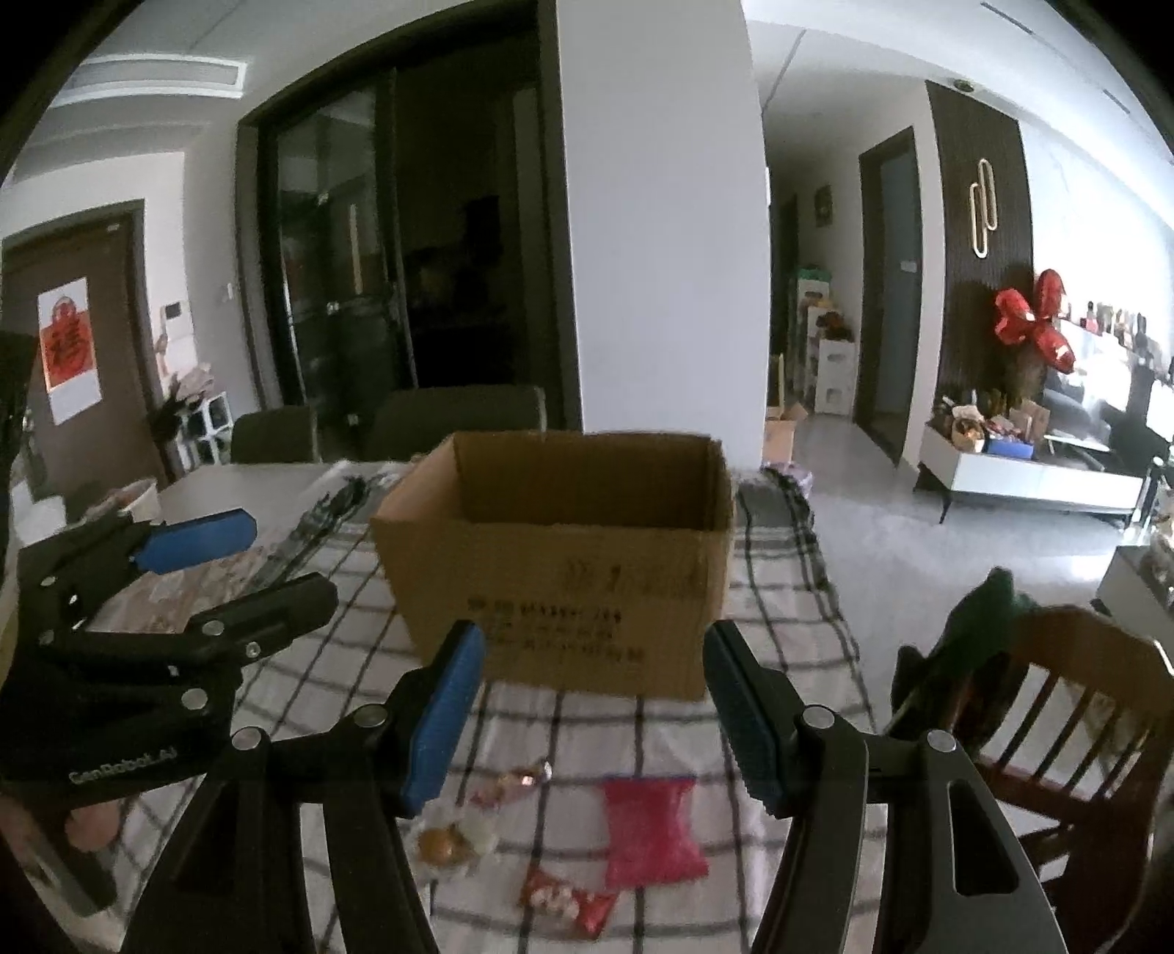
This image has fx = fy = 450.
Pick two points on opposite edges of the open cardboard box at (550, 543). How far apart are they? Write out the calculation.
Physical size ≈ 20.5 cm
Opposite edges: (542, 686), (557, 432)
Size in the image = √((557 - 542)² + (686 - 432)²) = 254 px
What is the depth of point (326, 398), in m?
1.755
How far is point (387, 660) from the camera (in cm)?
35.2
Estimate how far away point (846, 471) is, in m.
2.269
